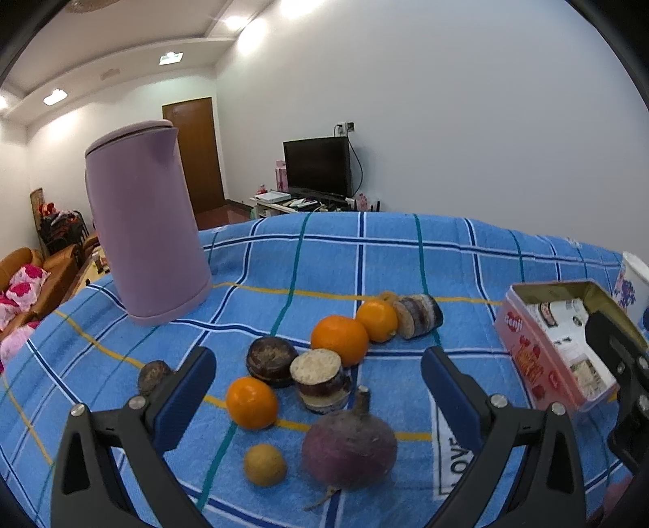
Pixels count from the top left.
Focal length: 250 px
Comparing the dull purple turnip-like bulb located at (349, 445) and pixel (178, 353), the more distant object is pixel (178, 353).
In the depth comparison of the small matte yellowish ball located at (265, 464) and the tall matte lilac kettle located at (146, 240), the closer one is the small matte yellowish ball.
Depth-wise, of pixel (191, 173) and pixel (486, 301), the nearer is pixel (486, 301).
The camera sees pixel (205, 307) at a depth of 11 inches.
The distance from the camera to pixel (229, 281) comes out to 13 inches.
